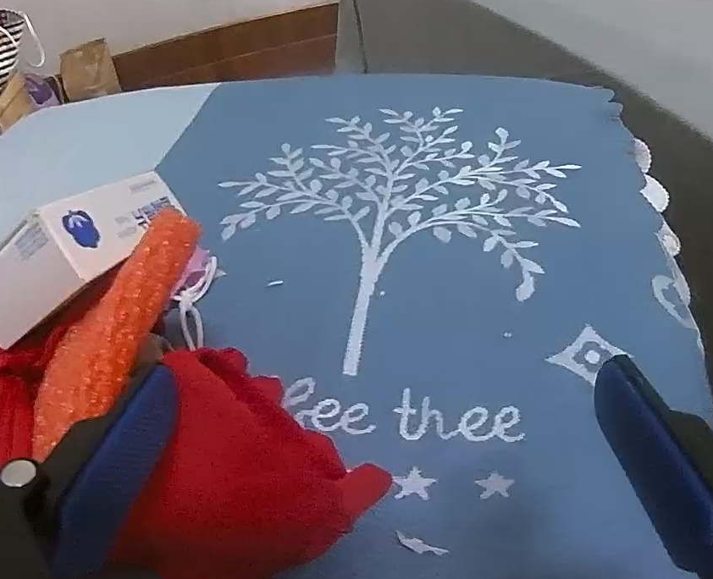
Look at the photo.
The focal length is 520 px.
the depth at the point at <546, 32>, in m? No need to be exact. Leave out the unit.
0.66
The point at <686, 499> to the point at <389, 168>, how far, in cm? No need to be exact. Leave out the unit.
26
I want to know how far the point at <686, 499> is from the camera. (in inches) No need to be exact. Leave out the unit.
3
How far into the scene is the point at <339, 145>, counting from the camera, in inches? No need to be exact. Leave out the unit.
13
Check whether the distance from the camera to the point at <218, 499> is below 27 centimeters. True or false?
true
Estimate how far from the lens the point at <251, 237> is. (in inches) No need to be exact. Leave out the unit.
11
